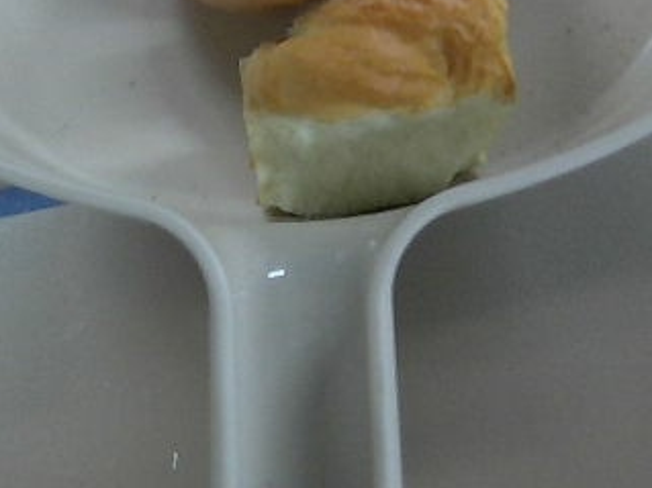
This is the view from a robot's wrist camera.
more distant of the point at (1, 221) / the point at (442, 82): The point at (1, 221)
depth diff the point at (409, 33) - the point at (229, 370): 4.0 cm
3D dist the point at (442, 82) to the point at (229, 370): 7.9 cm
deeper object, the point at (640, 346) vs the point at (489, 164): The point at (640, 346)
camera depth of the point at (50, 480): 26.9 cm
